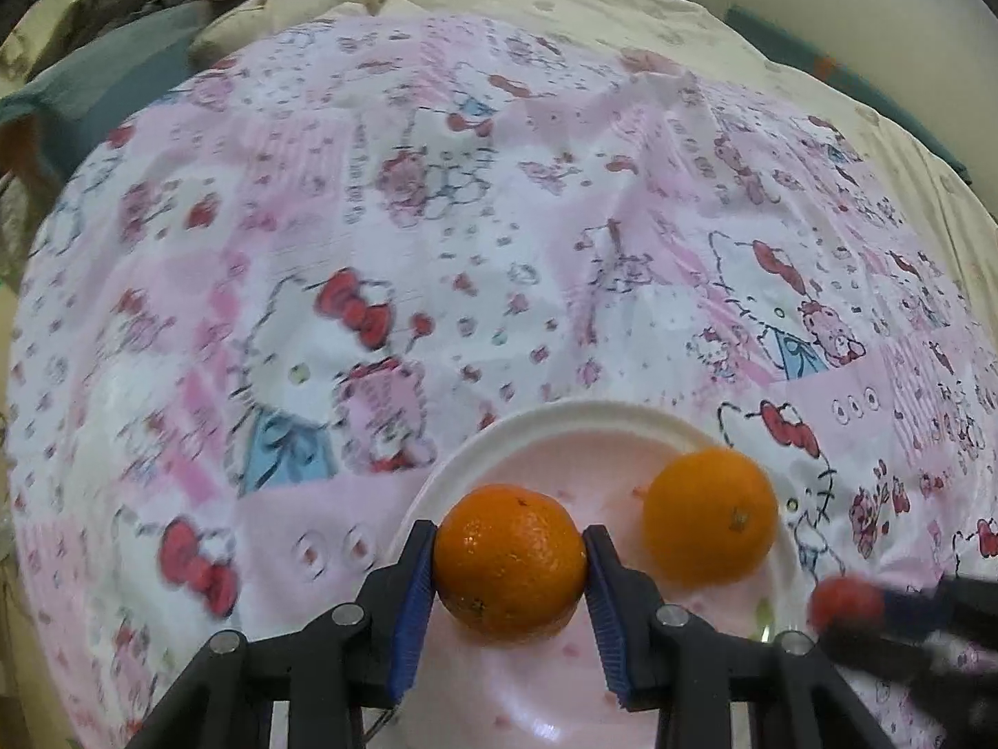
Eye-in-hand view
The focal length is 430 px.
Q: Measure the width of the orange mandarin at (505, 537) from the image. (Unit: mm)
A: Close to 39 mm.
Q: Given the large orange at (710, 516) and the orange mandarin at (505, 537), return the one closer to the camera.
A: The orange mandarin is closer to the camera.
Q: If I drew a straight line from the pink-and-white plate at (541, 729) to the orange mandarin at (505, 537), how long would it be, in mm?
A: I get 116 mm.
